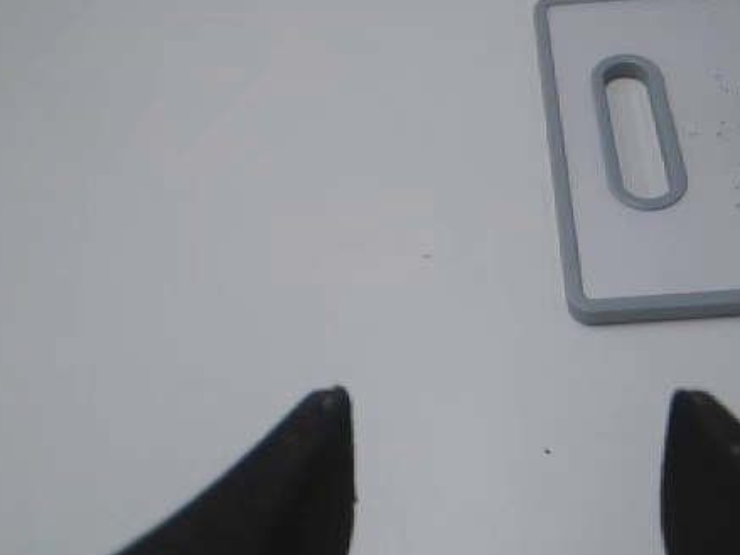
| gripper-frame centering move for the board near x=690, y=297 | right: 3.5 in / down: 3.6 in |
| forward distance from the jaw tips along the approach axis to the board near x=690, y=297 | 9.8 in |
